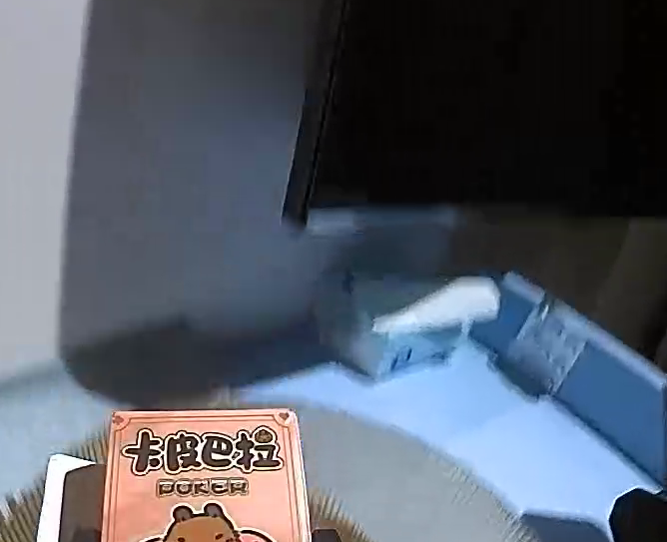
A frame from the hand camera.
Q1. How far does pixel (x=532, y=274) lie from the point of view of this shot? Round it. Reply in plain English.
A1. 35 in or so.

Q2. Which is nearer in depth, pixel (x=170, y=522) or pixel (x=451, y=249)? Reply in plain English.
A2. Closer: pixel (x=170, y=522)

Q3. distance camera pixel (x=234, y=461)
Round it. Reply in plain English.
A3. Roughly 4 in.

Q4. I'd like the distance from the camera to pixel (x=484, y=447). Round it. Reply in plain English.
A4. Its depth is about 19 in.

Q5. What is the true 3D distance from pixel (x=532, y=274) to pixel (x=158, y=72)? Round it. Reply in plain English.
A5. Around 27 in.

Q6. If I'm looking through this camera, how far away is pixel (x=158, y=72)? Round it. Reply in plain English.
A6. Maybe 14 in.

